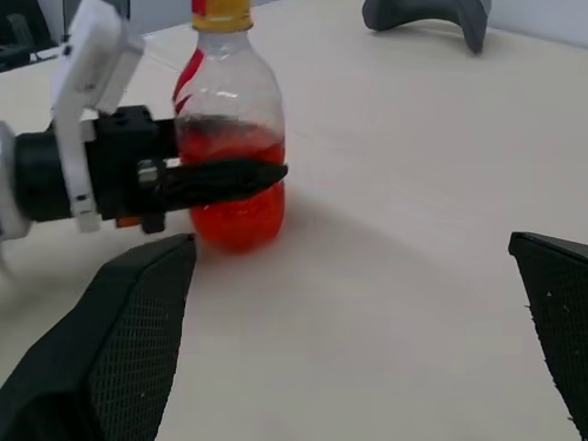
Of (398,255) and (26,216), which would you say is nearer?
(26,216)

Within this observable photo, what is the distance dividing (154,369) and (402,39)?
619 millimetres

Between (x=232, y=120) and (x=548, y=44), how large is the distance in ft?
1.68

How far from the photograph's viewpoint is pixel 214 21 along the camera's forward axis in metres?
0.23

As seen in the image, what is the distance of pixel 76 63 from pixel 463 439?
0.24 m

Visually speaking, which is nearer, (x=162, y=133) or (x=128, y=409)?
(x=128, y=409)

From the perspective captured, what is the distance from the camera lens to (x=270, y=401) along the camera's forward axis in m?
0.22

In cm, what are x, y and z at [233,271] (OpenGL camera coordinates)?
(-3.8, -3.2, -29.3)

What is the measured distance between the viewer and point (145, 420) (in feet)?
0.24

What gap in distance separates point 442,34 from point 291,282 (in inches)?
19.19

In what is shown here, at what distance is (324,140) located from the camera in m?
0.41

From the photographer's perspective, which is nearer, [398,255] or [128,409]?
[128,409]

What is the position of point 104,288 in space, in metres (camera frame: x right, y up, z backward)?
(-0.029, -0.010, -0.073)

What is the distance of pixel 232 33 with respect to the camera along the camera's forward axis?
0.787ft

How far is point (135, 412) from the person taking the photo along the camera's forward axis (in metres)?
0.07

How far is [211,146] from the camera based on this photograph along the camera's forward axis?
9.96 inches

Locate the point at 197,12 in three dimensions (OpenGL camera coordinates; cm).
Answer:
(-4.9, 10.7, -23.6)

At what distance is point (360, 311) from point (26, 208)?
18.3 centimetres

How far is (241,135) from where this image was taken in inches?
10.00

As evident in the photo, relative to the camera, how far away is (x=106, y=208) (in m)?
0.24

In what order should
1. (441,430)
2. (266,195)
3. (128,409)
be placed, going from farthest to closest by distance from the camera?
(266,195), (441,430), (128,409)

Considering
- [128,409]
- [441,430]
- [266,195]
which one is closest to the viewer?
[128,409]

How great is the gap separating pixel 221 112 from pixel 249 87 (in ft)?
0.07
